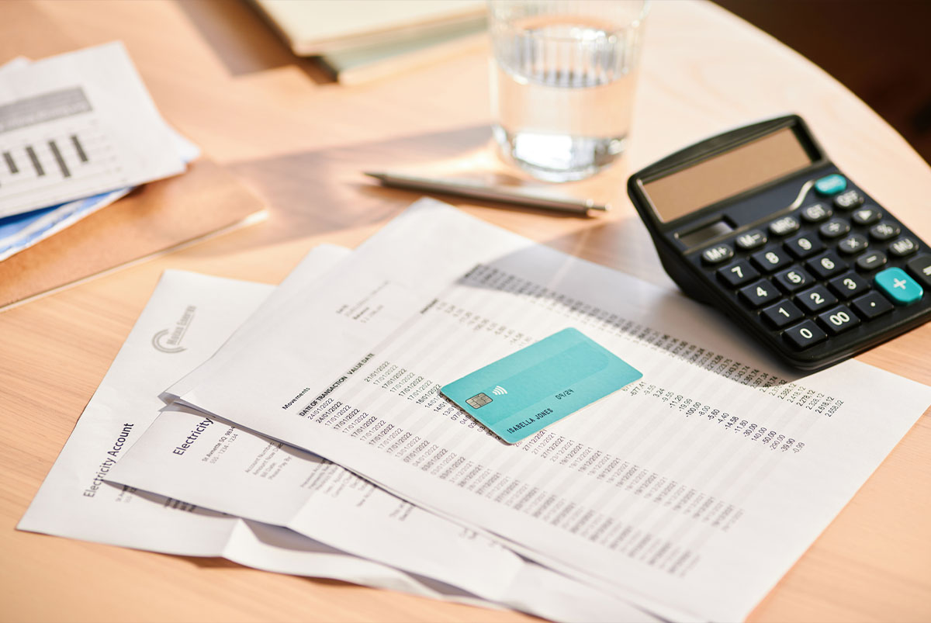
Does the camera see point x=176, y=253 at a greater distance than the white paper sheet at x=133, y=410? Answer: Yes
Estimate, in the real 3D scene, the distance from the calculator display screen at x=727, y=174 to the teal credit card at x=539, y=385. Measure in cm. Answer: 17.6 cm
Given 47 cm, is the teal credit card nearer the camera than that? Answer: No
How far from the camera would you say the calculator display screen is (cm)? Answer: 70.5 cm
